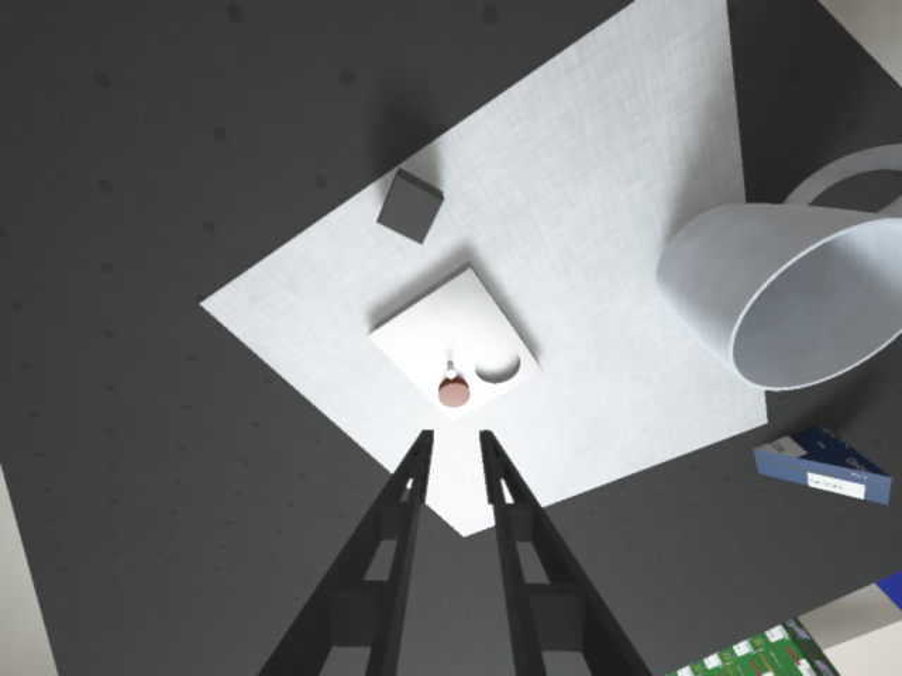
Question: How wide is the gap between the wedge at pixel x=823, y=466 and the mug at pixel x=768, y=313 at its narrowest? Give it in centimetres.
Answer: 18.6

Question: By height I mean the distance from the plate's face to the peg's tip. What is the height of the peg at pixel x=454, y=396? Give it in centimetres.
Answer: 0.7

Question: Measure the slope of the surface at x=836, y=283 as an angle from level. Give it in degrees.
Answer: 84

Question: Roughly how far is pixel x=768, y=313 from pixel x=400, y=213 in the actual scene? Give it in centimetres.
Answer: 23.1

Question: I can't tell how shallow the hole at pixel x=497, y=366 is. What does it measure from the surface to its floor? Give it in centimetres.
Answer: 0.7

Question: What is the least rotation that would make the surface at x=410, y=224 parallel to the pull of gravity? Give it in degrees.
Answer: 90

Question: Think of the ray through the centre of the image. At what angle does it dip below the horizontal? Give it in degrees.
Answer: 58

